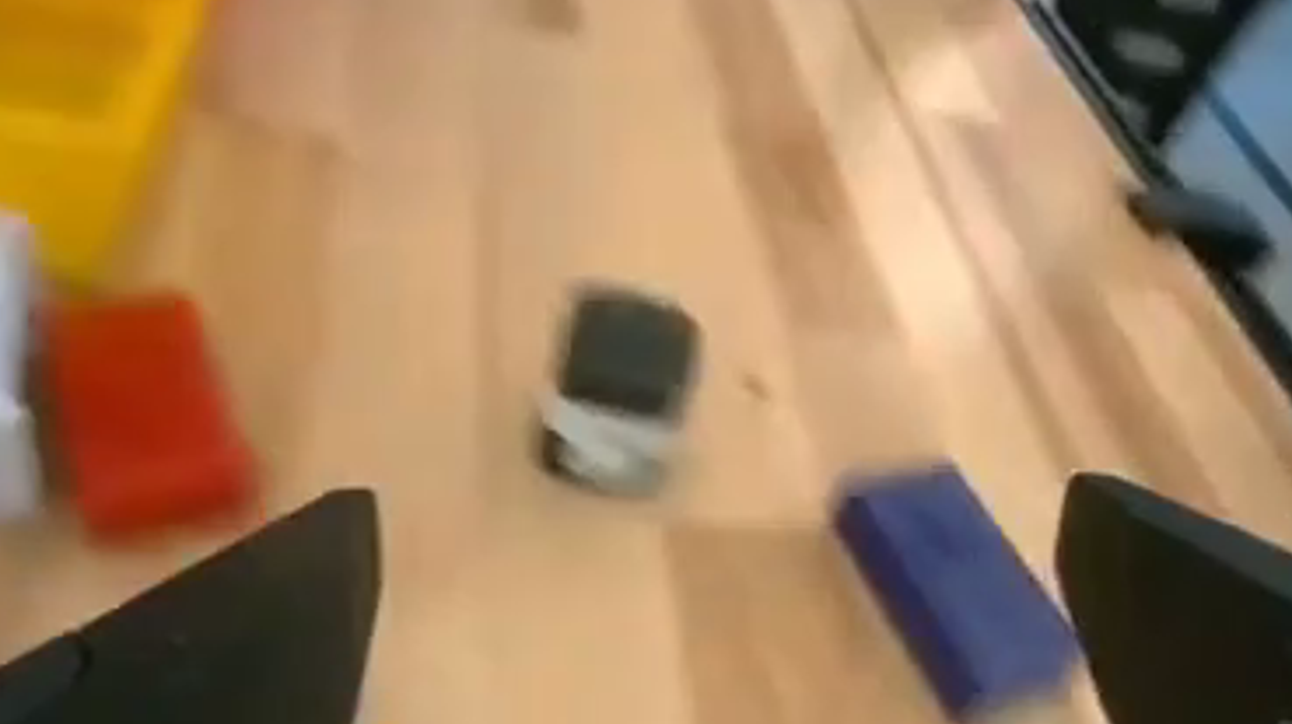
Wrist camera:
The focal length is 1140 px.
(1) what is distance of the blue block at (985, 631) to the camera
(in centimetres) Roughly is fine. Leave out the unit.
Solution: 26
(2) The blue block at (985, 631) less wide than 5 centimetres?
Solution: Yes.
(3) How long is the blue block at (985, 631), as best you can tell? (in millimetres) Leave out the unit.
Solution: 60
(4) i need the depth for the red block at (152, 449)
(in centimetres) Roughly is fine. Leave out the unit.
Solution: 24
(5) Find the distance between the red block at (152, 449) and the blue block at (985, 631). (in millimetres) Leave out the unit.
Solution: 191
